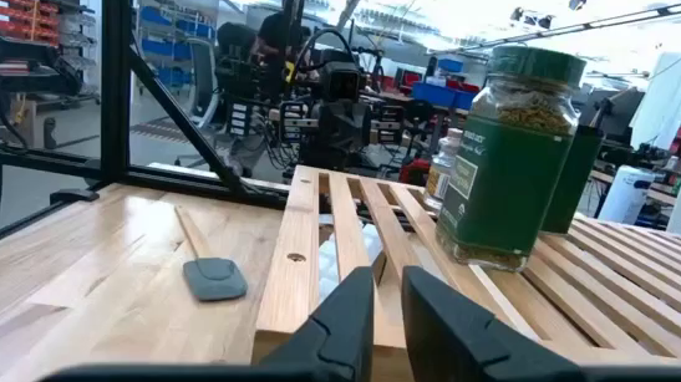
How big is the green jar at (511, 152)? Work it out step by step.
Physical size ~ 10.6 cm
Opposite edges: (475, 263), (546, 50)
Size in the image = sqrt((546 - 475)**2 + (263 - 50)**2) = 225 px
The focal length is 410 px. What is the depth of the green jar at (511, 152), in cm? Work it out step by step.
Distance from the camera = focal length * physical size / size in the image = 410 * 10.6 / 225 = 19.3 cm
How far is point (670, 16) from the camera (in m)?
4.187
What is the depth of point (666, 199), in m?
2.635
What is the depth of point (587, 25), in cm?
475.5
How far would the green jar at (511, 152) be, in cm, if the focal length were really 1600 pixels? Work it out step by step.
Distance from the camera = focal length * physical size / size in the image = 1600 * 10.6 / 225 = 75.4 cm
